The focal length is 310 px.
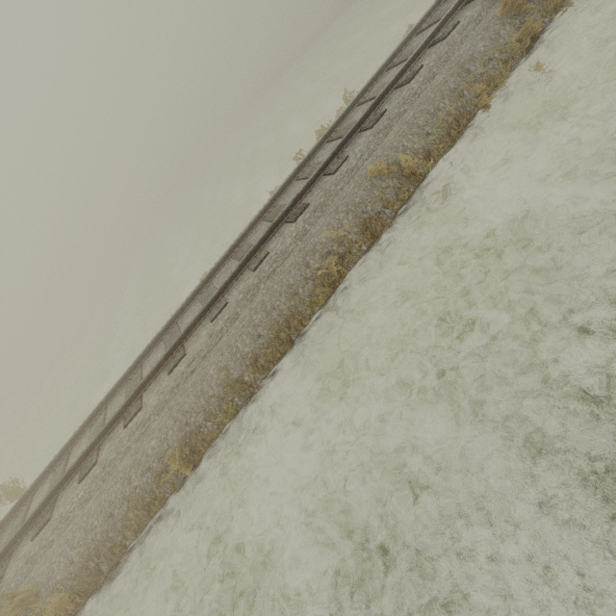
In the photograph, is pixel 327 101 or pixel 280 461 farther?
pixel 327 101

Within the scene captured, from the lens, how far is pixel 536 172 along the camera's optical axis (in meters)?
4.85

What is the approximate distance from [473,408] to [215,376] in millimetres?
4149

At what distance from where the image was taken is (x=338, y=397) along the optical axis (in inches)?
192

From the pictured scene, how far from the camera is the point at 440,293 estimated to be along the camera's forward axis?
474 cm

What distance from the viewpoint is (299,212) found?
684 centimetres

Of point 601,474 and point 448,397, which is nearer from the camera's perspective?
point 601,474

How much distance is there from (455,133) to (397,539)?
6596 millimetres

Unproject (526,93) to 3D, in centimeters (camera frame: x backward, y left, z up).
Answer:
(-586, -415, 407)

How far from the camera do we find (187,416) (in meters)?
5.52

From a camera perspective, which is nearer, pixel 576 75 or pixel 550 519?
pixel 550 519

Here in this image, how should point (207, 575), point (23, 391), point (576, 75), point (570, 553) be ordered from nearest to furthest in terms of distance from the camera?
point (570, 553) < point (207, 575) < point (576, 75) < point (23, 391)

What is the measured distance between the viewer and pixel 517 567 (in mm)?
2570

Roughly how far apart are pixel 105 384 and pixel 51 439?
449 centimetres

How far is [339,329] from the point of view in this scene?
18.4ft

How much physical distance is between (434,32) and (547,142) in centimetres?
481

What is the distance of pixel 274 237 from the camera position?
7.14 meters

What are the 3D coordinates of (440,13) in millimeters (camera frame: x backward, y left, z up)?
(-8516, -3659, 8130)

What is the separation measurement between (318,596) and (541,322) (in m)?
3.99

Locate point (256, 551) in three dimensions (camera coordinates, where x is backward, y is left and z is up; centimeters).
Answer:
(-427, 71, -337)

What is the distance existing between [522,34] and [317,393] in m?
7.81

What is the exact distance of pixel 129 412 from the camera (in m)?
6.67

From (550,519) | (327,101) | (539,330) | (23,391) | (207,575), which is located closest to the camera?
(550,519)
